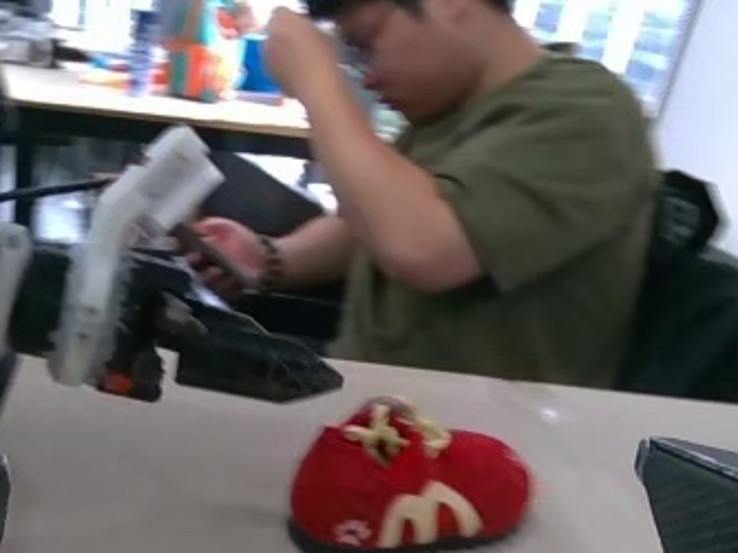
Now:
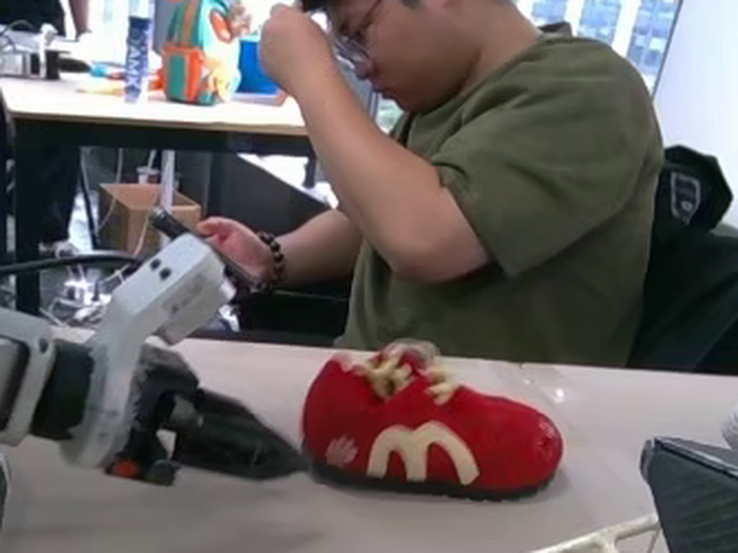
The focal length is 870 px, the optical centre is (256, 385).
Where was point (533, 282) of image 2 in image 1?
[527, 299]
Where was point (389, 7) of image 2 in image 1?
[396, 19]
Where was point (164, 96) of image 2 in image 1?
[167, 91]
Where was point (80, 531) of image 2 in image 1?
[82, 534]
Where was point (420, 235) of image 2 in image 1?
[417, 245]
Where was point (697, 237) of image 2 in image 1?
[688, 261]
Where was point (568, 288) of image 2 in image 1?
[562, 307]
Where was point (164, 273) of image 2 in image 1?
moved
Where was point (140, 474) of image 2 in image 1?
moved
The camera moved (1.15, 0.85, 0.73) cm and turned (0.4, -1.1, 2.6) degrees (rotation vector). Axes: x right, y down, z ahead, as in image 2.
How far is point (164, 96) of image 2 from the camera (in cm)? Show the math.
Match in image 1: (167, 91)
Lens distortion: small
Corrected for the turn = (167, 91) rotated by (-0.4, 1.1, -2.6) degrees = (171, 102)
Parallax in x = 171 - 164 = 7 px, too small to triangulate
Depth by eye ~ 170.4 cm
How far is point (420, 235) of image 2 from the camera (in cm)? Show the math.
Match in image 1: (417, 245)
Lens distortion: small
Corrected for the turn = (417, 245) rotated by (-0.4, 1.1, -2.6) degrees = (428, 243)
Parallax in x = 428 - 420 = 8 px, too small to triangulate
Depth by eye ~ 85.1 cm
